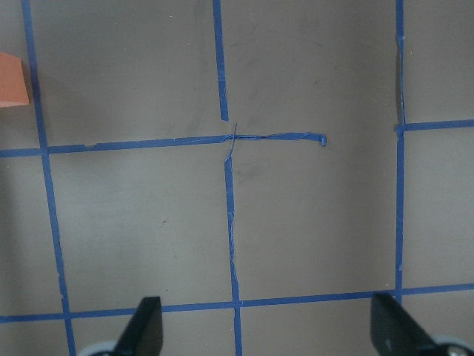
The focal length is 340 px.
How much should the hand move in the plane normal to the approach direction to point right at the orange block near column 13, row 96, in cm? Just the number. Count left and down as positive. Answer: +28.5, -13.1
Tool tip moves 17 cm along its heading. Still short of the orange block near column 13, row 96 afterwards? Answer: Yes.
